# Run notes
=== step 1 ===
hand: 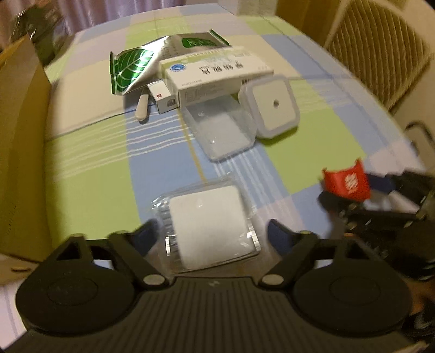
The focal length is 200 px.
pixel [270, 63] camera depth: 31 centimeters
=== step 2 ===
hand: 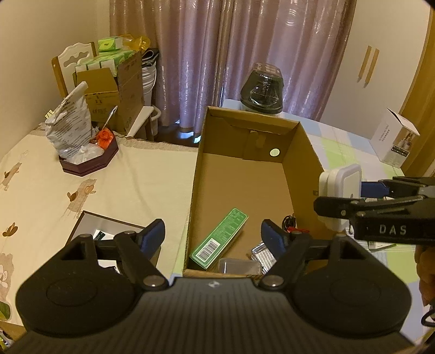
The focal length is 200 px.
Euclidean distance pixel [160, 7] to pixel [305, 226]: 162 centimeters
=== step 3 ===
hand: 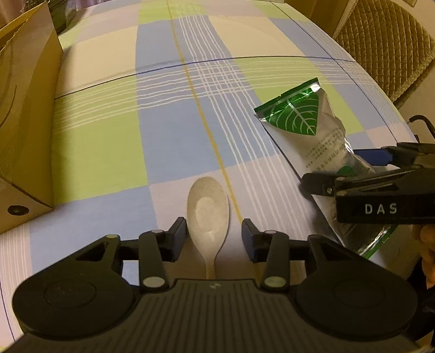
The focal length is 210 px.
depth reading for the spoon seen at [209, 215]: 16 centimeters
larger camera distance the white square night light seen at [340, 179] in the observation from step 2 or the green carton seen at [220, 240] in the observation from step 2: The green carton
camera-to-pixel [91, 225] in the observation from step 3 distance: 16 centimeters
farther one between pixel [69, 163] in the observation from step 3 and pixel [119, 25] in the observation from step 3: Pixel [119, 25] in the observation from step 3
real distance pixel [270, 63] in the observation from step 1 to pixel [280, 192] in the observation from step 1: 25 centimeters
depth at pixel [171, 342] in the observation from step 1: 3 centimeters
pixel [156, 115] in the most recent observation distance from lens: 22 centimeters
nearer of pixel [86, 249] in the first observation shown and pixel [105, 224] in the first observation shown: Pixel [86, 249] in the first observation shown
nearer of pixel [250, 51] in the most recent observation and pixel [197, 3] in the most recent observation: Pixel [250, 51] in the most recent observation
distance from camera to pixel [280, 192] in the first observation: 20 centimeters
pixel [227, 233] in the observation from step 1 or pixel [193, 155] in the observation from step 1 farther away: Pixel [193, 155] in the observation from step 1
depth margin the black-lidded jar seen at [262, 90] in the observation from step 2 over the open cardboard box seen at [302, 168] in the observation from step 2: 11 centimeters
